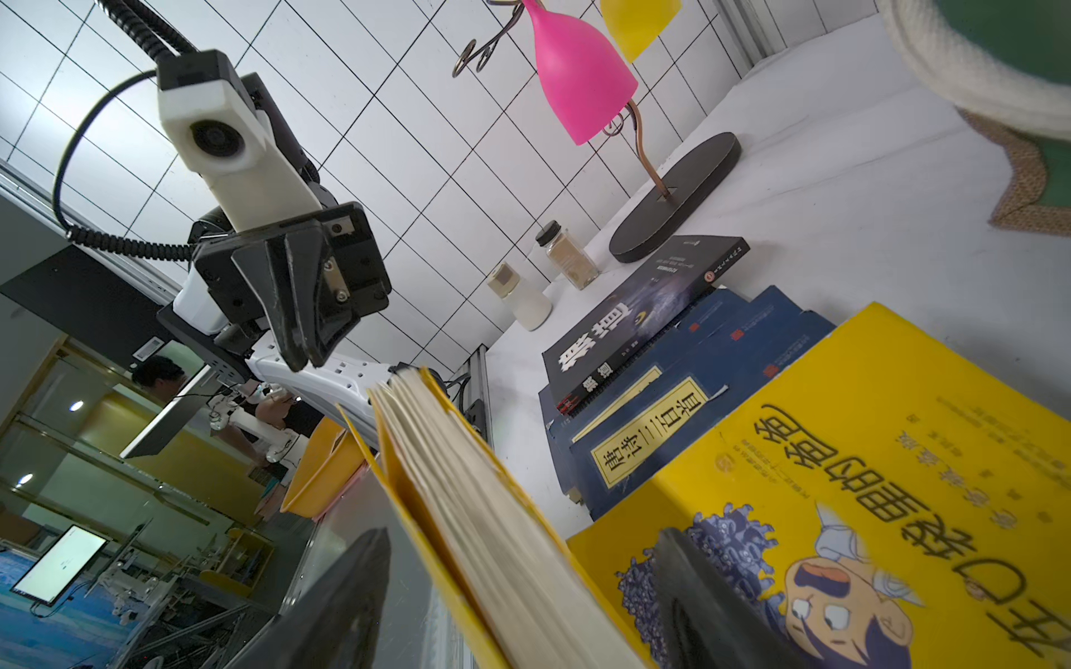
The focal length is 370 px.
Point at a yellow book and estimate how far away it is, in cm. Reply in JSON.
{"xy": [872, 498], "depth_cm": 16.0}
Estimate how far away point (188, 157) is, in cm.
17.6
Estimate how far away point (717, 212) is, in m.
0.46
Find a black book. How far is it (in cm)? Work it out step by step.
Position in the image: (682, 270)
Edge pixels: (550, 388), (721, 236)
Apparent size = √((721 − 550)² + (388 − 236)²) = 229 px
True size ≈ 21.0 cm
Depth = focal length × true size / apparent size = 370 × 21.0 / 229 = 33.9 cm
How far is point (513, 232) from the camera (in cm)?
74.9
